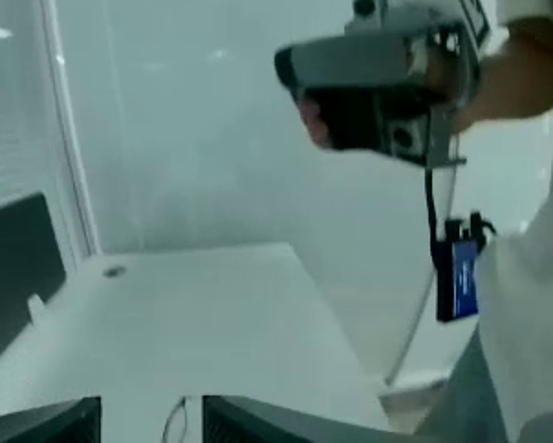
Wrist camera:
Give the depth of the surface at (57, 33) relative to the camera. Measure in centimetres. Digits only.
55.5
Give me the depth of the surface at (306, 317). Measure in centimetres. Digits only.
50.0
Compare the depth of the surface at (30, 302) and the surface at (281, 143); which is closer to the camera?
surface at (30, 302)
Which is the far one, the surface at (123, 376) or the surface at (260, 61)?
surface at (260, 61)
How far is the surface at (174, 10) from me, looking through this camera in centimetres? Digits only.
63.3
